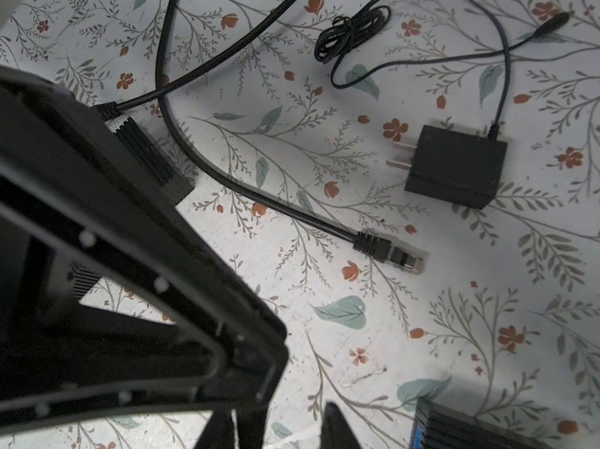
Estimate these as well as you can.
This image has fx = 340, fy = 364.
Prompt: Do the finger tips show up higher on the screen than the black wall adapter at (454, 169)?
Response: no

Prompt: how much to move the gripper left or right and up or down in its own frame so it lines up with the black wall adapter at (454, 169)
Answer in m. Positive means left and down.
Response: [-0.11, -0.03]

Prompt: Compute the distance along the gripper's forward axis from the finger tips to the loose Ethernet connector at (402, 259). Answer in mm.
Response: 120

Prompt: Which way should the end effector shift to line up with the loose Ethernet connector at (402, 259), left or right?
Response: right

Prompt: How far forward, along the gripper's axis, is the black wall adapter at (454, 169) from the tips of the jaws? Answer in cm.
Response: 13

